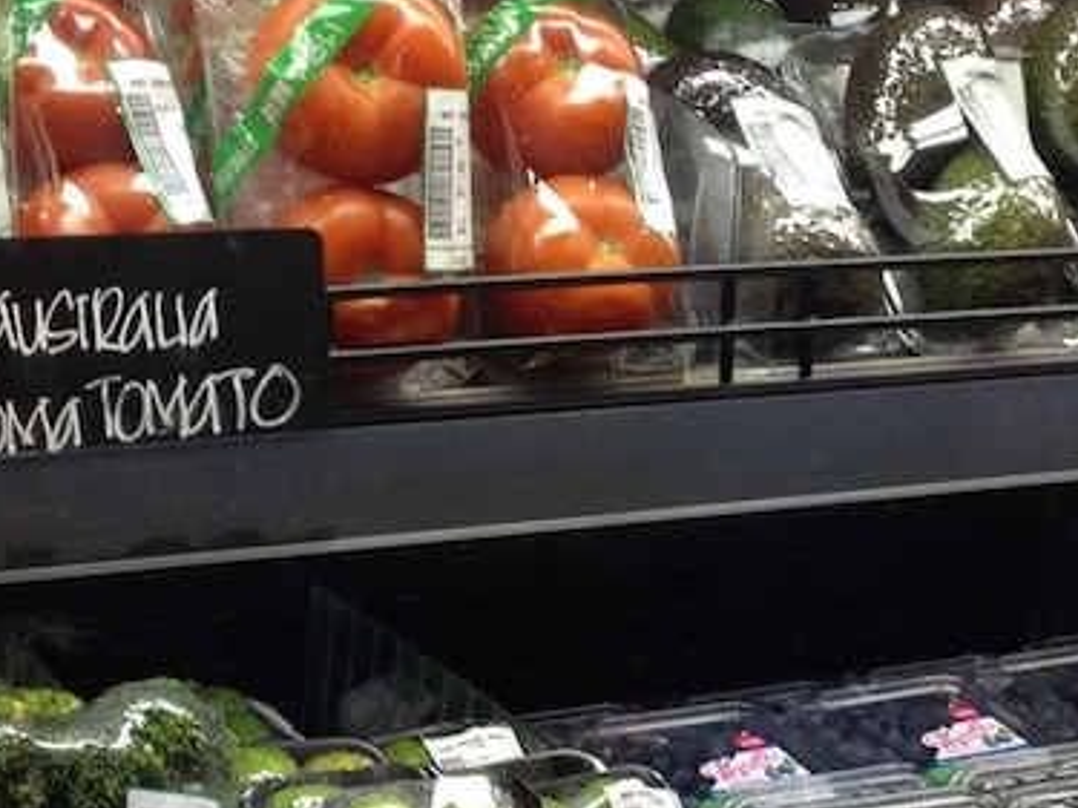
**Question:** Guess how far the chalkboard sign near <102, 340> is from the lens.
**Answer:** The depth is 105.3 cm.

**Question:** Which is nearest the camera out of the avocado near <906, 93> and the surface at <317, 464>?
**Answer:** The surface at <317, 464> is nearer the lens.

**Question:** Does the red tomato near <579, 248> appear deeper in the image than the surface at <616, 585>? Write 1 for yes and 0 for no.
**Answer:** 0

**Question:** How far away from the viewer does the surface at <84, 323> sit?
**Answer:** 105.0 cm or so.

